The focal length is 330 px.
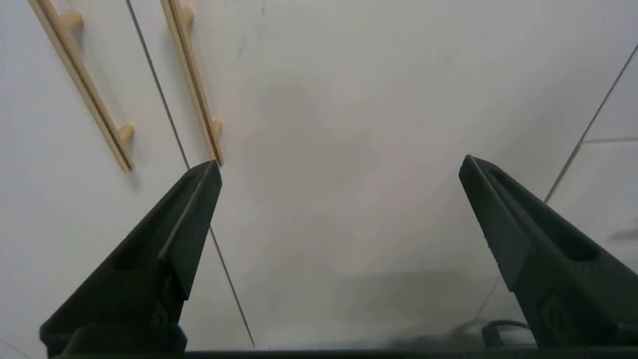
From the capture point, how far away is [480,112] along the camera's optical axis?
0.939 feet

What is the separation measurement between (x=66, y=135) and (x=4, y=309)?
0.358 meters

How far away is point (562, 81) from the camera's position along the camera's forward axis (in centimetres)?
27.0

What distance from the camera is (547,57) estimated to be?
255 millimetres

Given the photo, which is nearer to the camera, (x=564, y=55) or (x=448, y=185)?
(x=564, y=55)

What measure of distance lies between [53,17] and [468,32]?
280 millimetres

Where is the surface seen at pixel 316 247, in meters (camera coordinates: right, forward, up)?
(-0.001, 0.407, -0.079)

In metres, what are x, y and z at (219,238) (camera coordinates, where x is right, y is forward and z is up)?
(-0.116, 0.383, -0.064)

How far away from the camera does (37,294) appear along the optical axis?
43.0cm

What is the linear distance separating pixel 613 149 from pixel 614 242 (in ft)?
0.708

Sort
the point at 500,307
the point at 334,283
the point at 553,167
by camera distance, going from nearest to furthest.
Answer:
the point at 553,167
the point at 334,283
the point at 500,307

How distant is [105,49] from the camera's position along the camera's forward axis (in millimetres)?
228

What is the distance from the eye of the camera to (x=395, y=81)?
261 mm

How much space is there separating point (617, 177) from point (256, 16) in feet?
1.389

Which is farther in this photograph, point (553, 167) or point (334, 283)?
point (334, 283)

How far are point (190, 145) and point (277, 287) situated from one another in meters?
0.262

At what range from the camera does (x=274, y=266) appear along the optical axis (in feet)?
1.409

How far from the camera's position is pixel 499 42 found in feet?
0.800

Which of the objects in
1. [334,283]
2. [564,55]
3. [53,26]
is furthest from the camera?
[334,283]

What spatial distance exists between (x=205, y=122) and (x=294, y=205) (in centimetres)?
13.7

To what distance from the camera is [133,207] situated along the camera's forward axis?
0.338 meters

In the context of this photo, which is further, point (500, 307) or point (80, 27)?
point (500, 307)

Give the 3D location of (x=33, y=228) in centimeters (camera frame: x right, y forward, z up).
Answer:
(-30.9, 34.7, -4.8)
